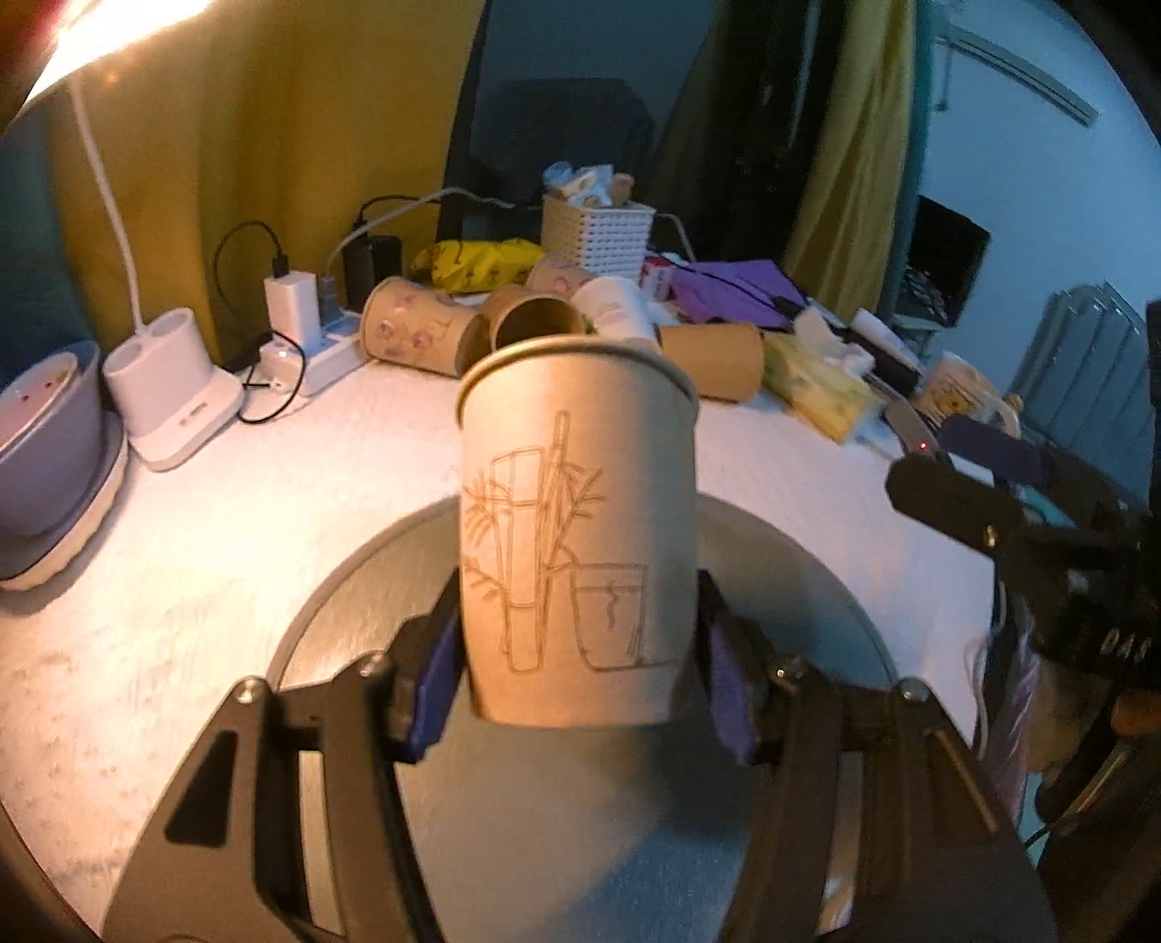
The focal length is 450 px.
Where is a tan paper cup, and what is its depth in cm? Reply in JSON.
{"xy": [578, 535], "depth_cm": 8.5}
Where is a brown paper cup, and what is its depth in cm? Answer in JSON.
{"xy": [723, 358], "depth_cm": 32.0}
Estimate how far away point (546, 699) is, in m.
0.075
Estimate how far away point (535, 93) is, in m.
0.469
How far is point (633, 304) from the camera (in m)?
0.338
